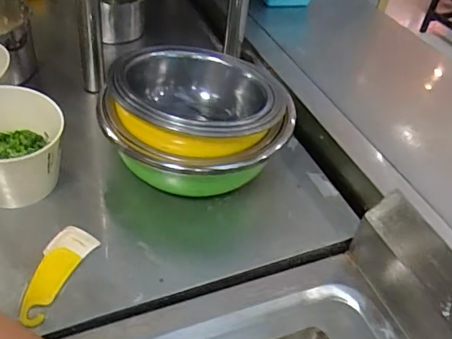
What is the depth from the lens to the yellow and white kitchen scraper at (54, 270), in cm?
55.4
